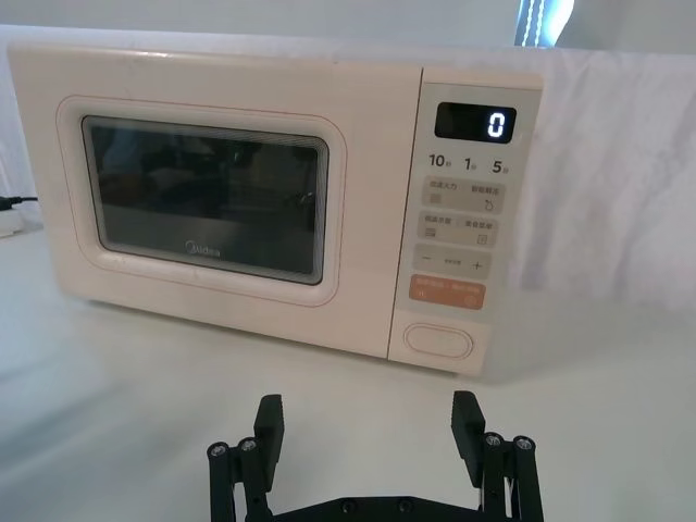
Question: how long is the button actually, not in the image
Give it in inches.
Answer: about 2.2 inches

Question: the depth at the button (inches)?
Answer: about 14.2 inches

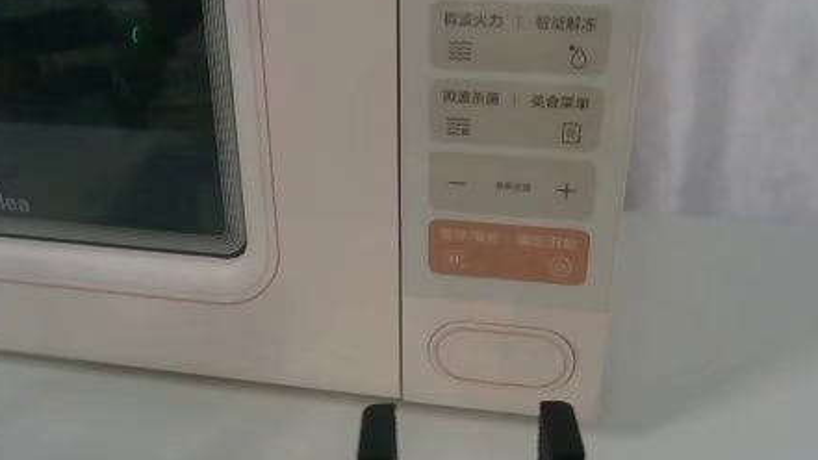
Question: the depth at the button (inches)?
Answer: about 11.4 inches

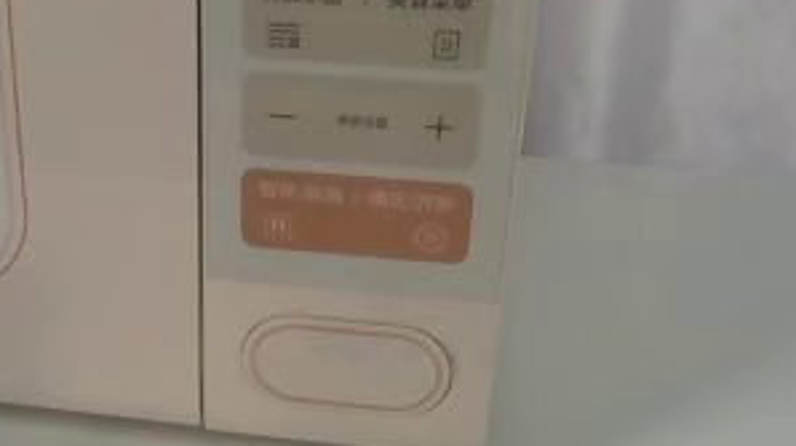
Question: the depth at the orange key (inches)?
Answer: about 10.7 inches

